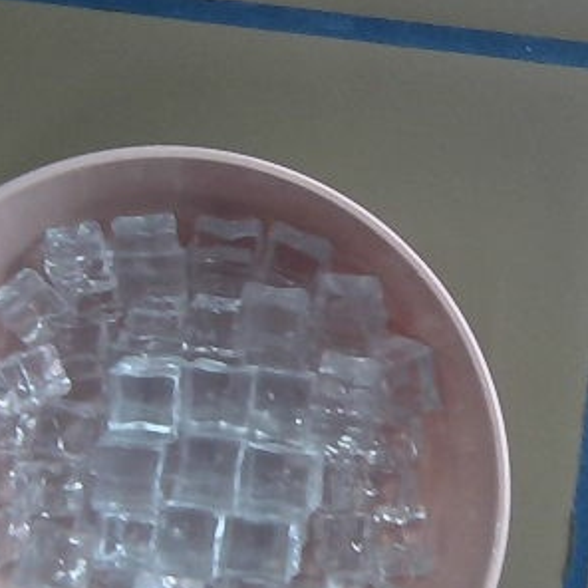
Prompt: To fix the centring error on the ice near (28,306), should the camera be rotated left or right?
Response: Left

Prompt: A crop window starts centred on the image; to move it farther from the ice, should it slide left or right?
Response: Right

